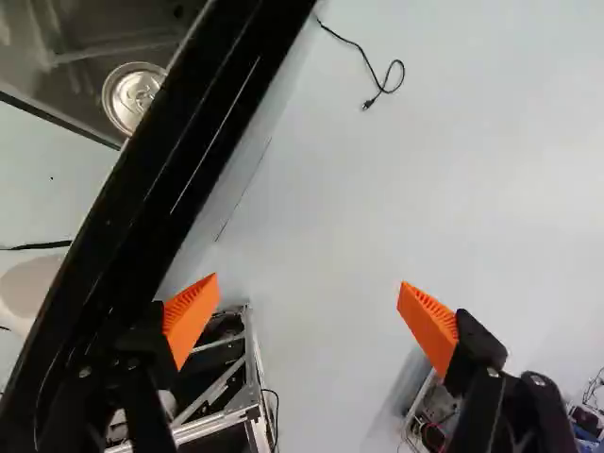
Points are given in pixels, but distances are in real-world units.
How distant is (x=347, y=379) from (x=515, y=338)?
51.11 inches

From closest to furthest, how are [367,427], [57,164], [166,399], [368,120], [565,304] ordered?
[166,399] → [57,164] → [368,120] → [367,427] → [565,304]

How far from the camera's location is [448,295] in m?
1.302

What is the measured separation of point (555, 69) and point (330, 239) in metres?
1.758

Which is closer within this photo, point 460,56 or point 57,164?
point 57,164

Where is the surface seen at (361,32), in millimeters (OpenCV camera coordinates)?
(223, -864, 943)

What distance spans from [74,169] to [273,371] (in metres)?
1.053

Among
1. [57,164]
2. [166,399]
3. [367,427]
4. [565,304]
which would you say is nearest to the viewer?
[166,399]

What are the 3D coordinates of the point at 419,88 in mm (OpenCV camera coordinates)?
(519, -699, 1055)

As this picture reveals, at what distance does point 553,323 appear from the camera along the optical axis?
1.654 meters

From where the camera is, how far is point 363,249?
109.1 centimetres

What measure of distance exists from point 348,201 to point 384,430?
134.1cm

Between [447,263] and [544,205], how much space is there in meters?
0.836

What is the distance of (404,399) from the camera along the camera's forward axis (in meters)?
1.311

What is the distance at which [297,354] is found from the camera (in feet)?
3.477

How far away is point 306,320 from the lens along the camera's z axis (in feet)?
3.445

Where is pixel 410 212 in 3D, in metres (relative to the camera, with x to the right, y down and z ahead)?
(0.508, -0.119, 1.141)

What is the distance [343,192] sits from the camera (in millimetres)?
1019

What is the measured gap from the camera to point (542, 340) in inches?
64.63

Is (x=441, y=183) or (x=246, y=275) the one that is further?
(x=441, y=183)

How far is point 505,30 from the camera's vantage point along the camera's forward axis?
1151 millimetres

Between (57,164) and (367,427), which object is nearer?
(57,164)

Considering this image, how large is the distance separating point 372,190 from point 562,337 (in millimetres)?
2104
